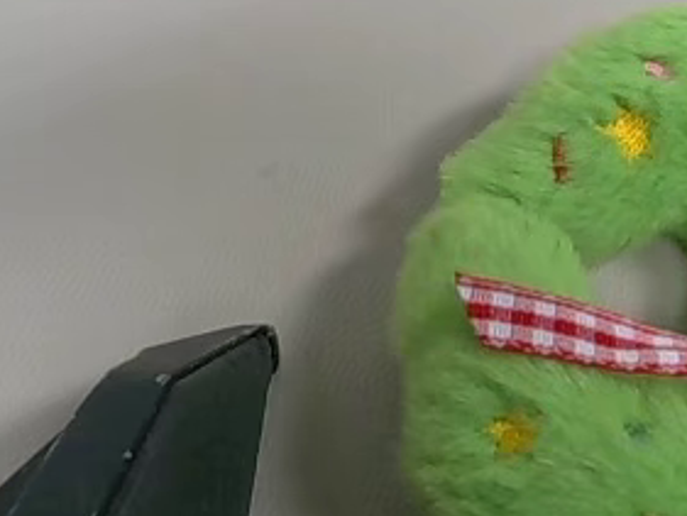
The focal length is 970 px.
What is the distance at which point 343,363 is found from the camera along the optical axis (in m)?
0.112

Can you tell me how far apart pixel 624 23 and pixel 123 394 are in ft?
0.226

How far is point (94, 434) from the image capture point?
0.075 m

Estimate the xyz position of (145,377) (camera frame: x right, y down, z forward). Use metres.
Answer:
(-0.016, 0.010, 0.082)

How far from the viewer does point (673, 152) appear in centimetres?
10.1

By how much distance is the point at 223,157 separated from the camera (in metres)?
0.124

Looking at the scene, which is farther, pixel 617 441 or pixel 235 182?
pixel 235 182

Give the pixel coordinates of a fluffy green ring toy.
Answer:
[649,326]

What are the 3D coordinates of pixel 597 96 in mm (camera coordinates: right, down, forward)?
(27, -18, 102)

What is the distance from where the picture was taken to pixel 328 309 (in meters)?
0.115

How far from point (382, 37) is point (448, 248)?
0.155 feet

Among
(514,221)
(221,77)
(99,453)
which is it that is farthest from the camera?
(221,77)

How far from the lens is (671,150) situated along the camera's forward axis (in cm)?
10.1

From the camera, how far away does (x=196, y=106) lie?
0.421 ft

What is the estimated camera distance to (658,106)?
101 millimetres

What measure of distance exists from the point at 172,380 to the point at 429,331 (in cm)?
2.5

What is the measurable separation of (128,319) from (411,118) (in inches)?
1.71
